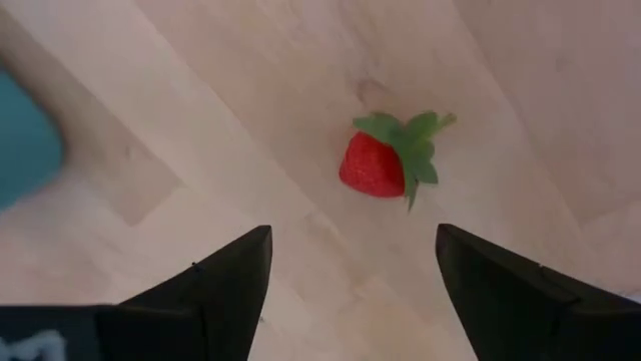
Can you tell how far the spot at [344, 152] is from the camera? about 0.147 m
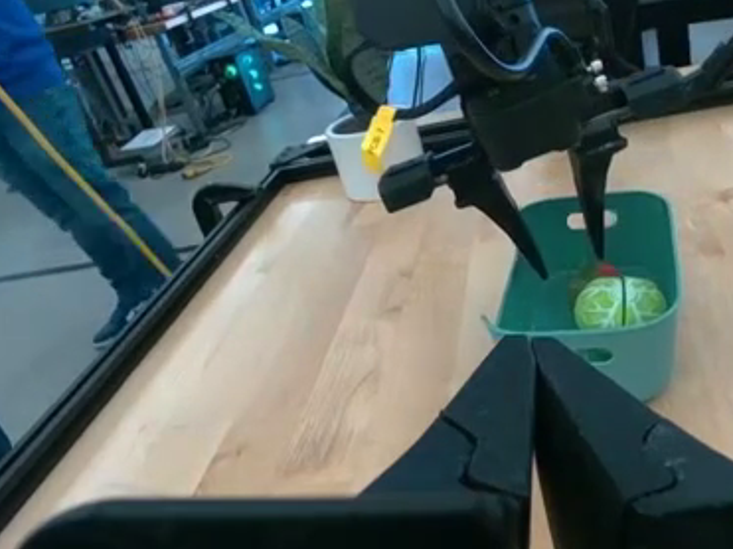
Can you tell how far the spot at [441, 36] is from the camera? about 0.265 m
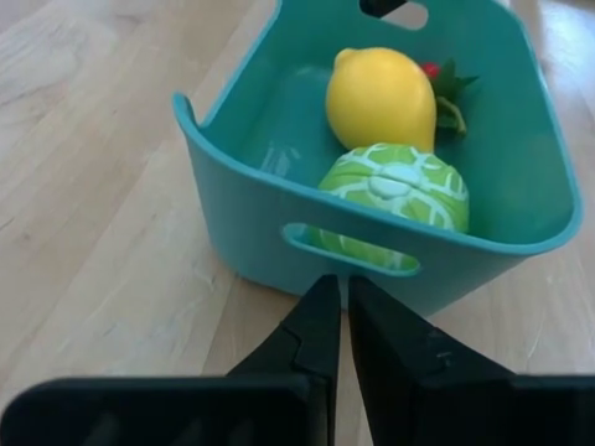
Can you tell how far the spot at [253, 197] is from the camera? about 0.090 m
